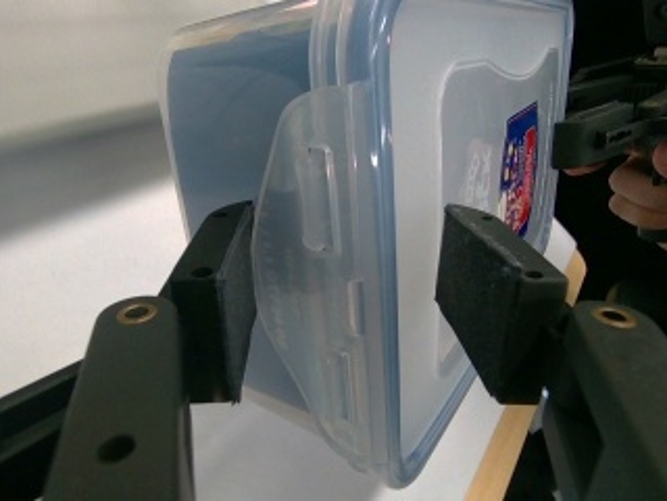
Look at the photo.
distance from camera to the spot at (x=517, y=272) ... 8 cm
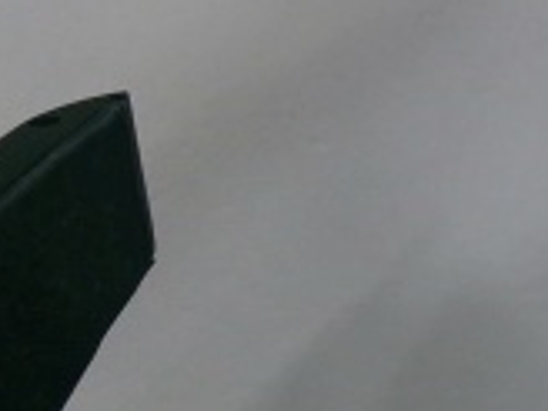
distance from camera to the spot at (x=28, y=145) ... 9 cm
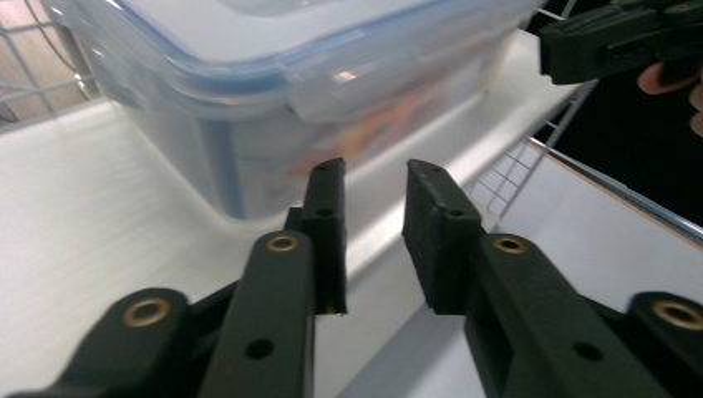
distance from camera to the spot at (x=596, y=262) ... 40 cm
